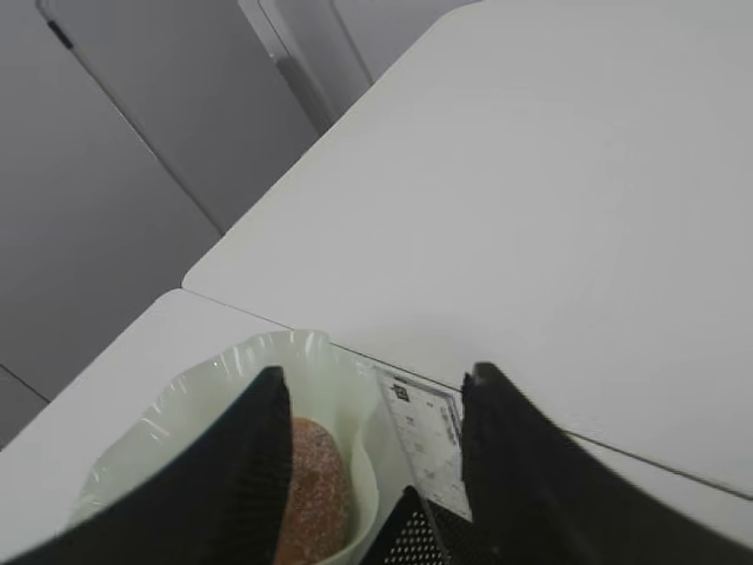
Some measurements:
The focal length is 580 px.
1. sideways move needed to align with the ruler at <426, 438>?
Right 16 mm.
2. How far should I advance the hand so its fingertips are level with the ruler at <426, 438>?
29 mm.
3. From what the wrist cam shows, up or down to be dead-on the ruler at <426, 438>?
Down.
